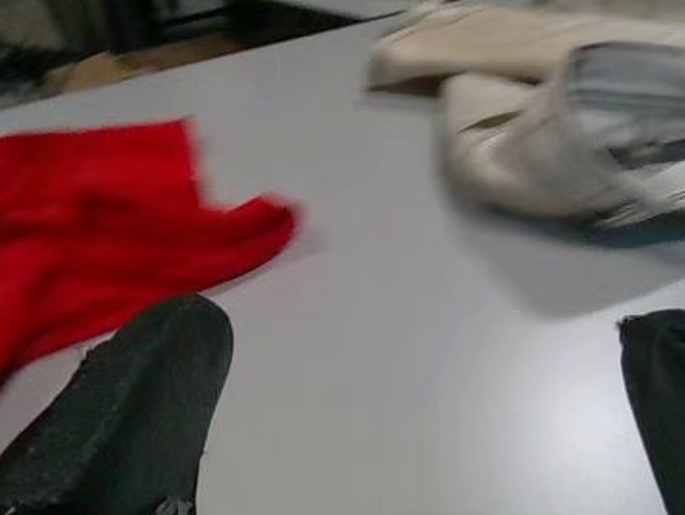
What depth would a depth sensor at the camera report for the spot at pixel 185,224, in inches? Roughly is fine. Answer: About 13 inches.
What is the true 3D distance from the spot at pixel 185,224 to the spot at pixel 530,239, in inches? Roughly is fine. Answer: About 7 inches.
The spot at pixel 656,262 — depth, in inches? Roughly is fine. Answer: About 12 inches.
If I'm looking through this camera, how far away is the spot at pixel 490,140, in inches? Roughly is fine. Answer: About 14 inches.
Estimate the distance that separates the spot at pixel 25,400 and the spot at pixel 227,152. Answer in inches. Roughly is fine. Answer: About 11 inches.
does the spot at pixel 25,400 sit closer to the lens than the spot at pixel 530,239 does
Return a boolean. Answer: True
